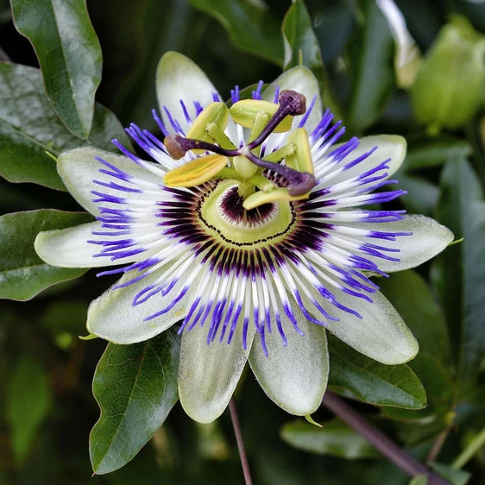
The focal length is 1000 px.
Width of the green leaf at pixel (133, 398) please. Roughly is fine.
Answer:
Width-wise, the green leaf at pixel (133, 398) comes in at 16 mm.
Determine whether the flower center at pixel (247, 150) is narrower than 50 mm.
Answer:
yes
Checking: how far is the green leaf at pixel (133, 398) from my camera right now? Roughly is fine.
Answer:
The green leaf at pixel (133, 398) has a depth from the camera of 195 mm.
